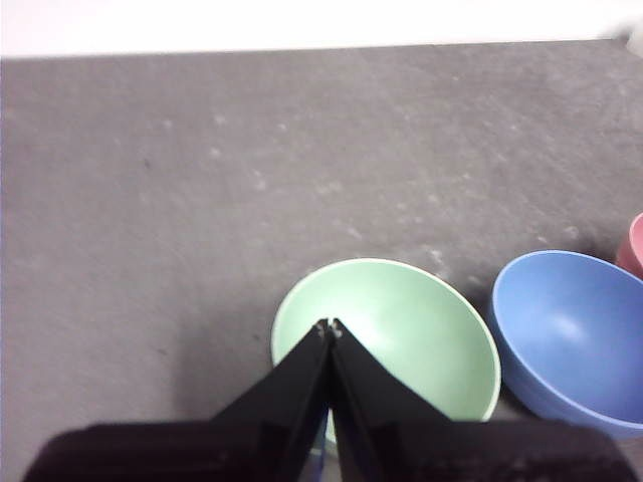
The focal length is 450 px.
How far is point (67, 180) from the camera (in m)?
0.497
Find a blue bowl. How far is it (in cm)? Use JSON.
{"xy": [566, 310], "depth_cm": 40.3}
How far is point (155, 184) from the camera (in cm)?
50.6
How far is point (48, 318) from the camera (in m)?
0.373
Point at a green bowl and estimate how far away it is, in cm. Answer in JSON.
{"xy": [420, 328], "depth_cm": 36.0}
